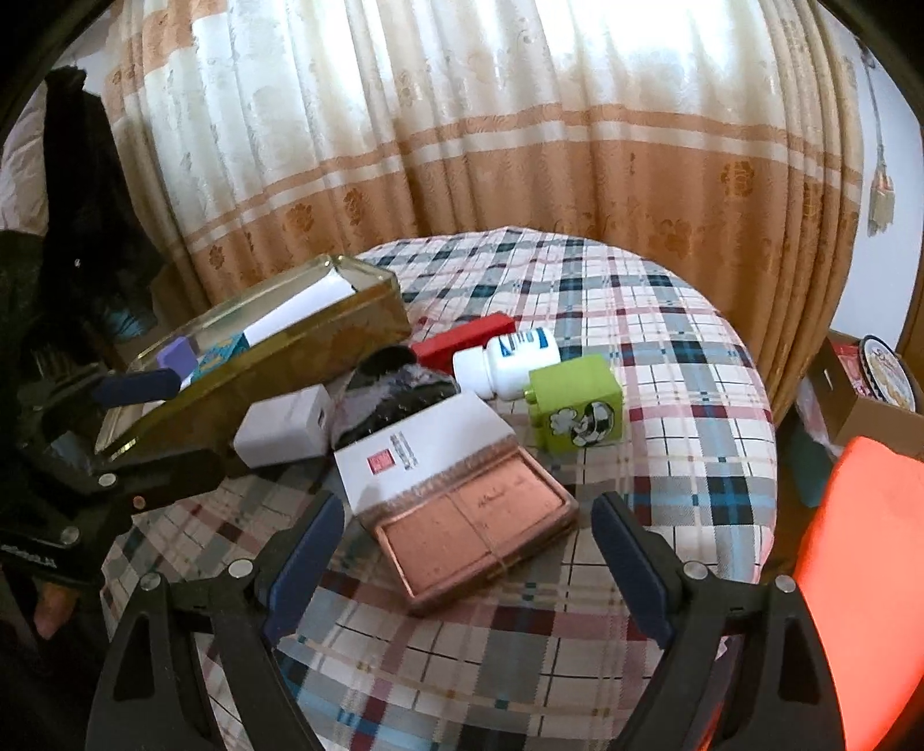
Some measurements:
the green block at column 576, row 397 how wide
[A] 42 mm
[B] 79 mm
A

